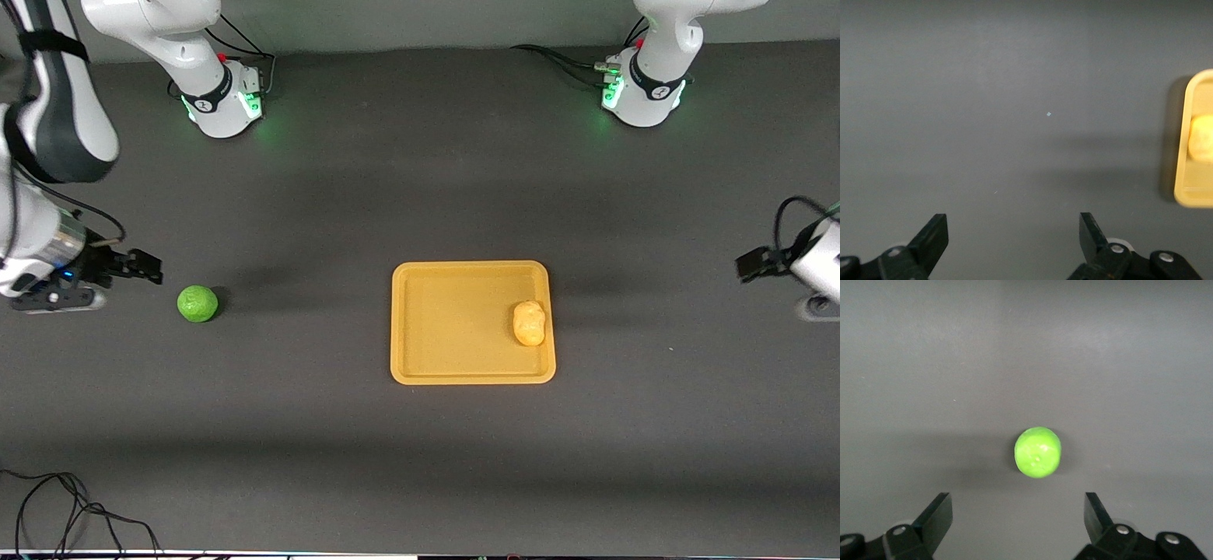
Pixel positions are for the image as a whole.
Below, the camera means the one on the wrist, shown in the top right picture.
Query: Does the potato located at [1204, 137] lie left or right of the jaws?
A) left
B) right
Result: B)
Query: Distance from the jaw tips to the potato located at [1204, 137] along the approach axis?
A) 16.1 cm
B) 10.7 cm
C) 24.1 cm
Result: C)
